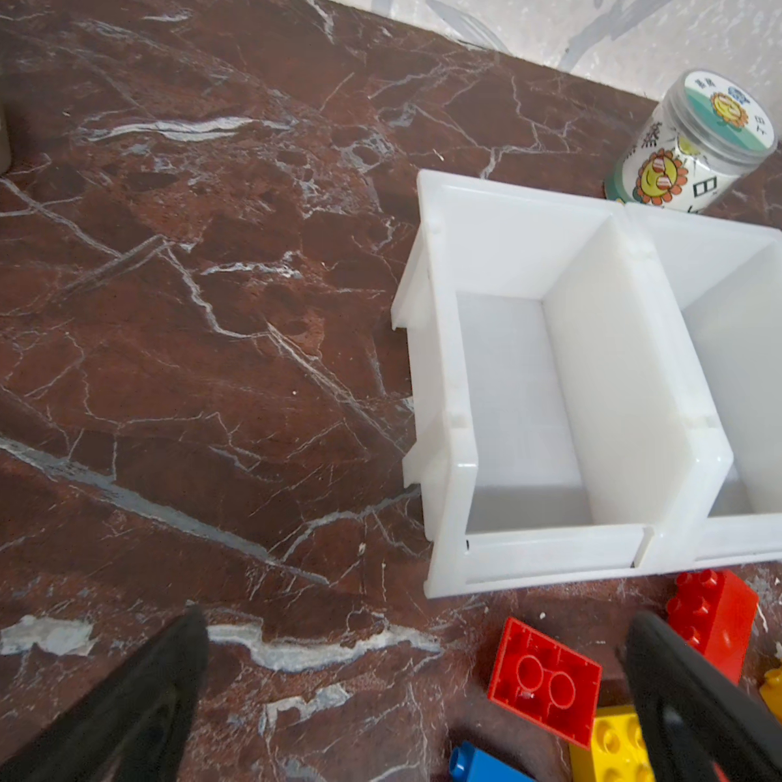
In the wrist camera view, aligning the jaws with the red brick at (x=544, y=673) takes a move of 6.0 cm to the right and 10.9 cm down.
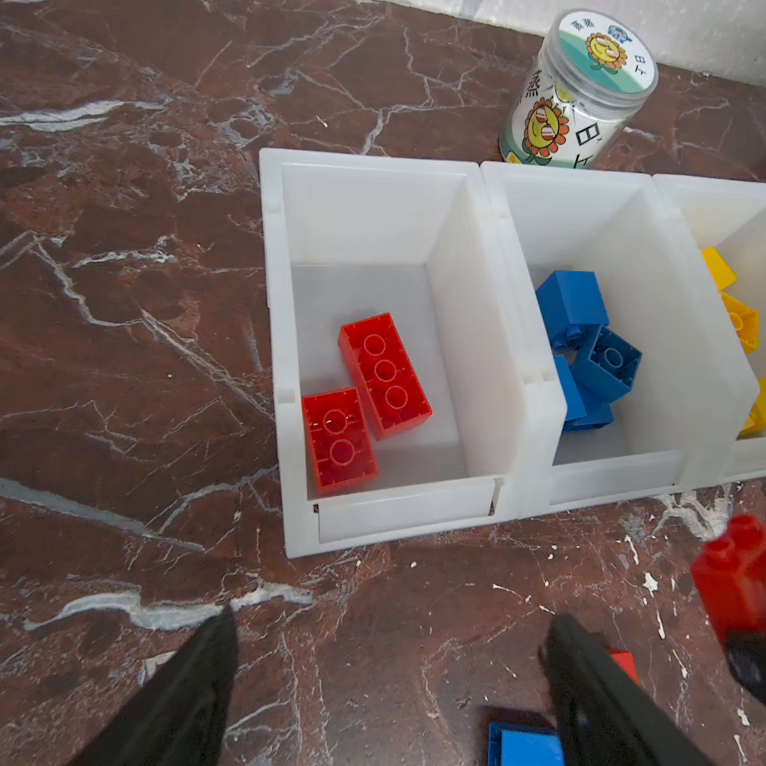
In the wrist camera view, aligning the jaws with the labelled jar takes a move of 13.0 cm to the right and 12.4 cm up.
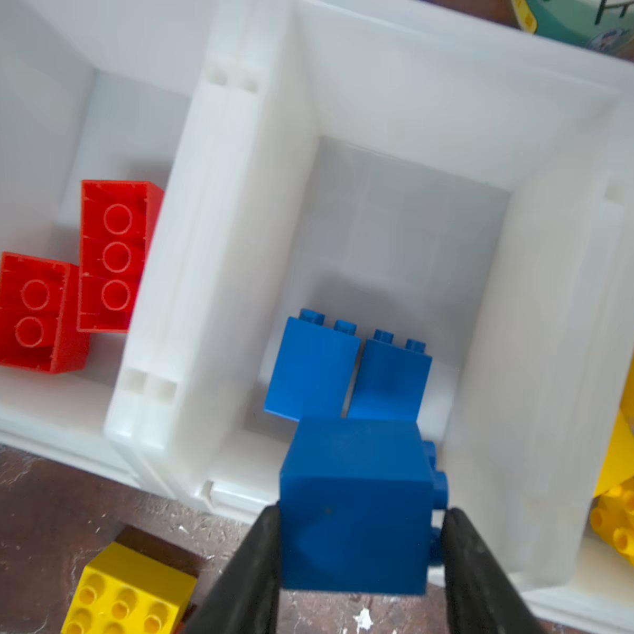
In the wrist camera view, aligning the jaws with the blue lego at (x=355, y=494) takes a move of 0.0 cm to the right and 1.3 cm up.
